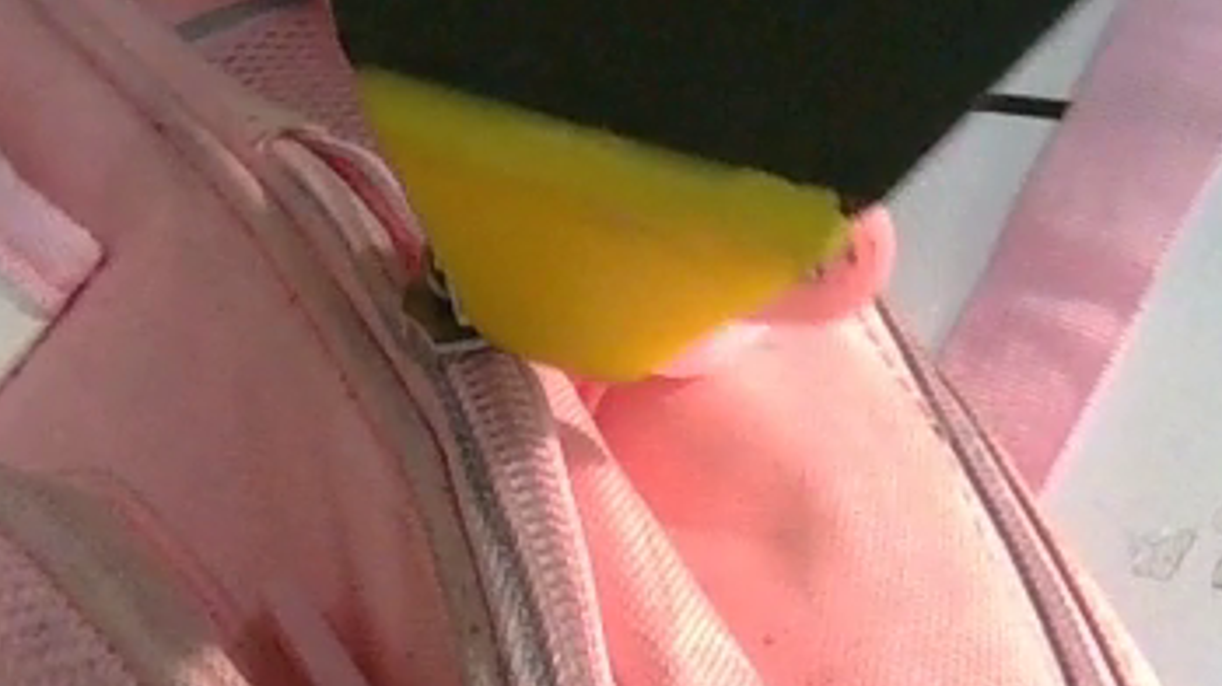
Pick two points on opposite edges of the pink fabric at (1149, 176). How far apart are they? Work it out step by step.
Actual span ≈ 2.6 cm
Edge pixels: (1058, 126), (1200, 204)
Span in pixels = √((1200 − 1058)² + (204 − 126)²) = 162 px
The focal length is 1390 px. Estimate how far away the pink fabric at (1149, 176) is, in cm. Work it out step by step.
Depth = focal length × actual span ÷ span in pixels = 1390 × 2.6 ÷ 162 = 22.3 cm
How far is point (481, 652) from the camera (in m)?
0.108
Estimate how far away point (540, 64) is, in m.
0.084
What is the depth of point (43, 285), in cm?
17.8
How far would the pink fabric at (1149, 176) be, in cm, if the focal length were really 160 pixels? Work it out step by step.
Depth = focal length × actual span ÷ span in pixels = 160 × 2.6 ÷ 162 = 2.6 cm
